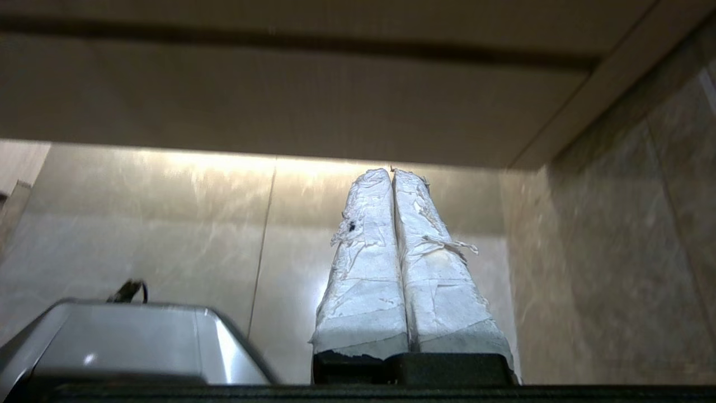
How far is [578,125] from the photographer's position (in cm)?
55.9

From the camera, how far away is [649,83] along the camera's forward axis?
45.4 cm

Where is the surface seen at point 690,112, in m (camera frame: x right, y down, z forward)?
(0.371, -0.102, 0.398)

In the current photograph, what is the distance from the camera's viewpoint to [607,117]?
53.4cm

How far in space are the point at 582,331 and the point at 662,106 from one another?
35.9 centimetres

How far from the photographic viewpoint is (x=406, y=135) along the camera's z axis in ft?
2.028

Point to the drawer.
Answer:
(279,95)

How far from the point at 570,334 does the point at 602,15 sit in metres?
0.499

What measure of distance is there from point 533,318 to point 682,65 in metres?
0.521

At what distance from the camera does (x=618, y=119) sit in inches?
19.97

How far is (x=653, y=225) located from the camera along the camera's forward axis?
1.457 feet

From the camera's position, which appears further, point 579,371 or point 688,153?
point 579,371

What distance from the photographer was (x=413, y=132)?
0.613 m

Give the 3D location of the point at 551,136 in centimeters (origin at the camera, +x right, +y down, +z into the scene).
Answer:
(31.9, -11.1, 59.6)

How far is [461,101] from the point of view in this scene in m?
0.524

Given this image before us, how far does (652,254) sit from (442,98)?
0.337 meters

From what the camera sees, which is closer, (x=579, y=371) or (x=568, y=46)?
(x=568, y=46)
